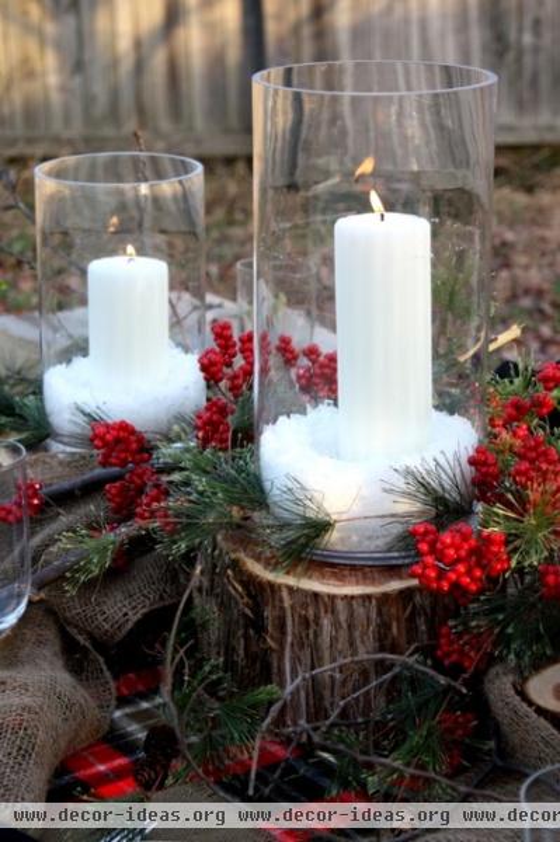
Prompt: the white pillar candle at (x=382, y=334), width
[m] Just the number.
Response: 0.07

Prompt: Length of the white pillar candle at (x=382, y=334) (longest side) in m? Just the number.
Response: 0.18

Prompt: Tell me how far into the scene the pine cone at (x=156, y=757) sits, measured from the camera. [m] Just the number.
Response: 1.54

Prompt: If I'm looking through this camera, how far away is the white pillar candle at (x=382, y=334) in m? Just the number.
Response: 1.52

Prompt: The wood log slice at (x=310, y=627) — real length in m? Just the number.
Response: 0.18

